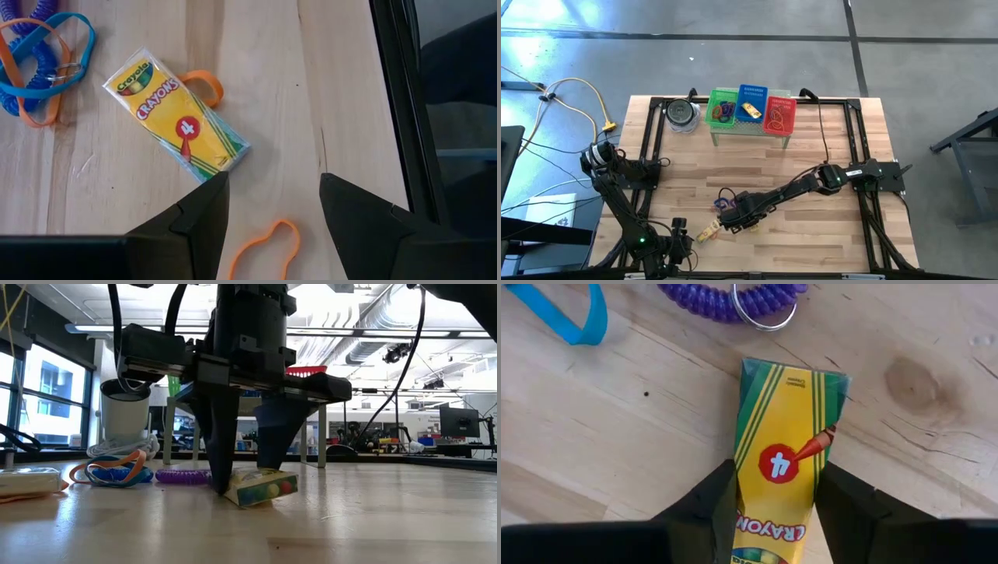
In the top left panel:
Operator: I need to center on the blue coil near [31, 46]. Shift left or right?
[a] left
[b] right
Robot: a
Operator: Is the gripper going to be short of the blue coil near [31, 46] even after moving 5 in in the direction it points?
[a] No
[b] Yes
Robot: a
